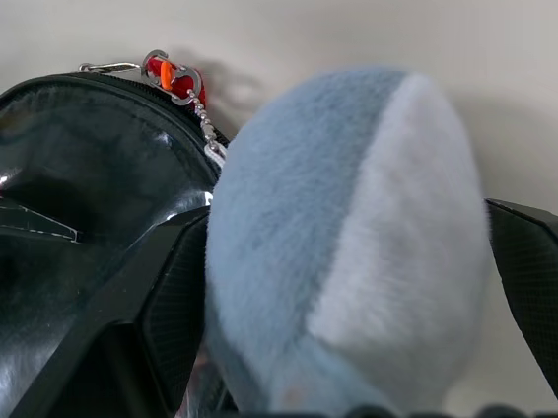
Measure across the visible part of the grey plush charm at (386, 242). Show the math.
Real size ≈ 5.7 cm
Edge pixels: (208, 242), (488, 242)
Size in pixels = 488 - 208 = 280 px
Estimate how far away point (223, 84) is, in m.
0.149
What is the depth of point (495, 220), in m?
0.092
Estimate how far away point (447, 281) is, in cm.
6.8
